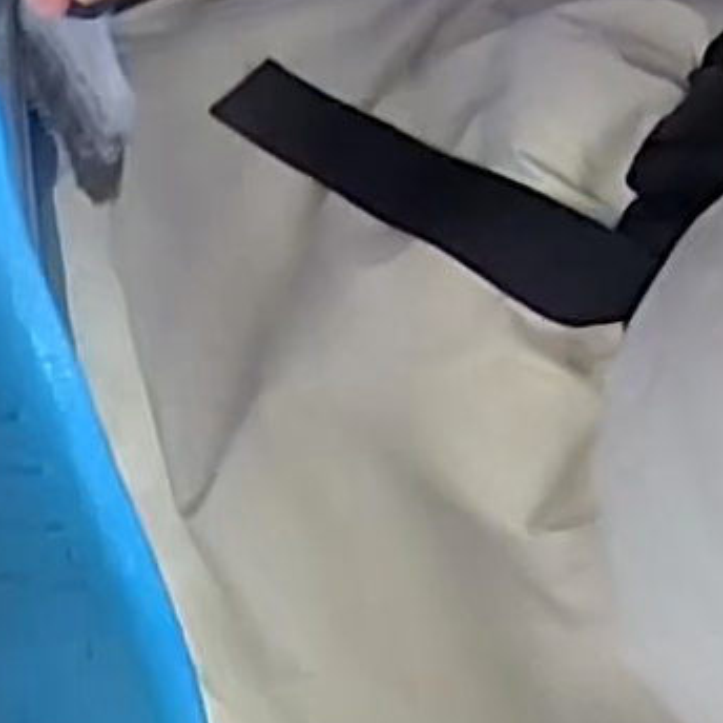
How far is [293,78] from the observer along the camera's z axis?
0.496 metres

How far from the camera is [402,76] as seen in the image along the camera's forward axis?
0.466 metres

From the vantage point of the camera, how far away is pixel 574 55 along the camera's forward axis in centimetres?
41.5

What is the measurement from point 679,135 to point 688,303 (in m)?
0.084

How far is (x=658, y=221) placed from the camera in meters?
0.387

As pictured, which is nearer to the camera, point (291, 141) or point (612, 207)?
point (612, 207)

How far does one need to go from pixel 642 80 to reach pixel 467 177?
59 millimetres

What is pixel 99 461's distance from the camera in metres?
0.286

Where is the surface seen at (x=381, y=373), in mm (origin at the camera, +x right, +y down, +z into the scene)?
(5, 3, 392)

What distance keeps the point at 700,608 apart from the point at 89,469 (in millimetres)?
133

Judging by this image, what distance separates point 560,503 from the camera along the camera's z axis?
0.388 m

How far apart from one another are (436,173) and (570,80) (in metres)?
0.051

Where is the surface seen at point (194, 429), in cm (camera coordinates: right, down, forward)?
(-5.3, 2.1, 43.0)

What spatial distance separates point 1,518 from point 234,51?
29.1 cm

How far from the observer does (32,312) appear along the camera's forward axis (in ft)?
0.963

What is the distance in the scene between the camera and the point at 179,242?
478 millimetres

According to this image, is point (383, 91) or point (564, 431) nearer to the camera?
point (564, 431)

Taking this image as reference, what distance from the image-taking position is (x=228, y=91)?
501mm

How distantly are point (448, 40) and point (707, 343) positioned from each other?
18.7 cm

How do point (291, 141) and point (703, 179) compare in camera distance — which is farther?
point (291, 141)

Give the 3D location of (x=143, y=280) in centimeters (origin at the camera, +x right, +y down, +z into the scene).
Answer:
(-7.7, -2.8, 47.0)
